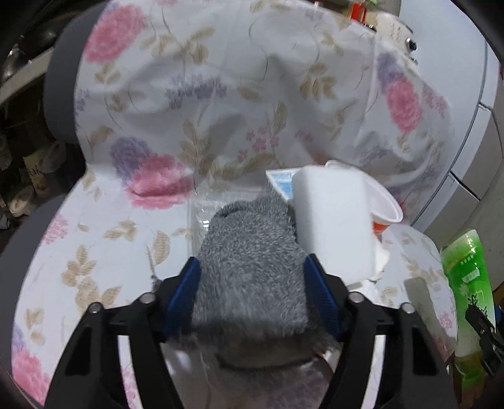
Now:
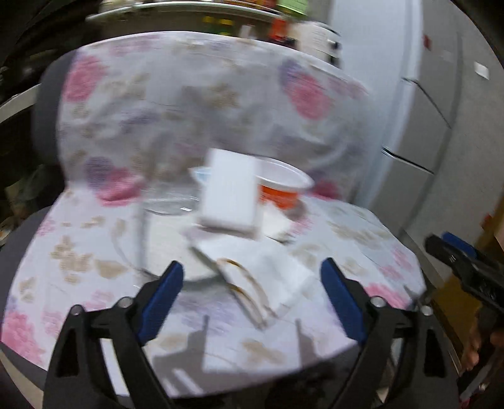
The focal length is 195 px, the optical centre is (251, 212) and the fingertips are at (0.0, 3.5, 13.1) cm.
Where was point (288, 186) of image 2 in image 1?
[388, 220]
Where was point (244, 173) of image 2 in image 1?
[356, 201]
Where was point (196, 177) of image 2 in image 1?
[274, 185]
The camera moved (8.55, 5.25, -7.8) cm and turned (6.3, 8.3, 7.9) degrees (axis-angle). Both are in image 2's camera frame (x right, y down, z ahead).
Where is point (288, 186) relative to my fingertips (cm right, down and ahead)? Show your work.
Match in image 1: (388, 220)
Lens distortion: too large to triangulate
Depth by eye ~ 30.5 cm
Right of the camera = (x - centre x) * depth / focal length = (288 - 251) * 30.5 / 195 = 5.8 cm
Down from the camera = (y - centre y) * depth / focal length = (186 - 212) * 30.5 / 195 = -4.1 cm
Offset = (right, down, depth) - fingertips = (5.8, -4.1, 30.5) - (0.0, 3.5, 13.1) = (5.8, -7.6, 17.4) cm
Between the fingers? no
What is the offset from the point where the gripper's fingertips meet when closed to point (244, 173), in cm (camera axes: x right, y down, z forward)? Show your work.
Match in image 1: (356, 201)
Lens distortion: too large to triangulate
Depth by eye ~ 24.6 cm
Right of the camera = (x - centre x) * depth / focal length = (244 - 251) * 24.6 / 195 = -0.9 cm
Down from the camera = (y - centre y) * depth / focal length = (173 - 212) * 24.6 / 195 = -4.9 cm
Offset = (right, down, depth) - fingertips = (-0.9, -4.9, 24.6) - (0.0, 3.5, 13.1) = (-0.9, -8.4, 11.5) cm
Between the fingers? no
